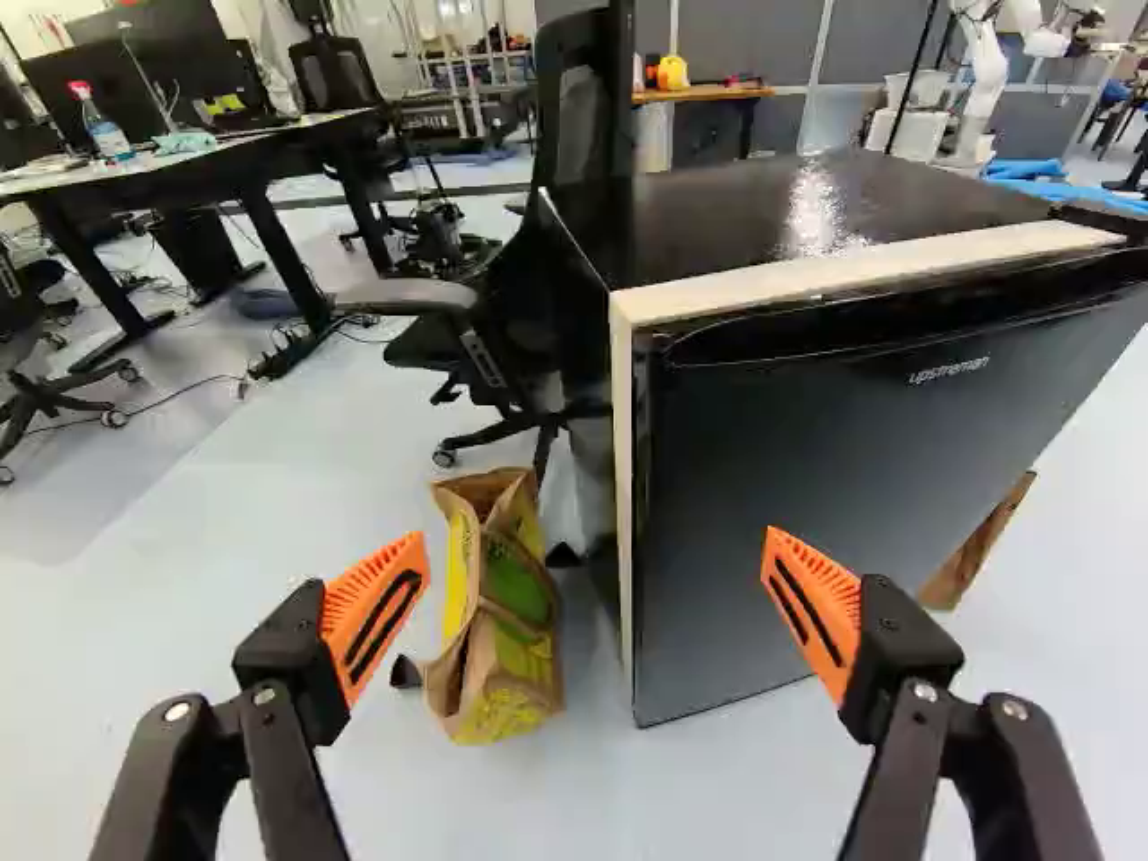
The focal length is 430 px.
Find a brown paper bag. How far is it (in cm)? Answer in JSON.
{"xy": [512, 610], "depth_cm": 79.2}
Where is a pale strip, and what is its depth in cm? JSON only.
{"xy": [879, 268], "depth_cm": 30.0}
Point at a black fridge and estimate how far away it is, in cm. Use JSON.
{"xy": [826, 501], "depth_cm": 39.9}
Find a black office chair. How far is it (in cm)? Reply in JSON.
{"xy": [585, 108], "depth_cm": 67.5}
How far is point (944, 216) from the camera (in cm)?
36.9
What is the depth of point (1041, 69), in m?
2.27
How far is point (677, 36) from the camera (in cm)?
237.3
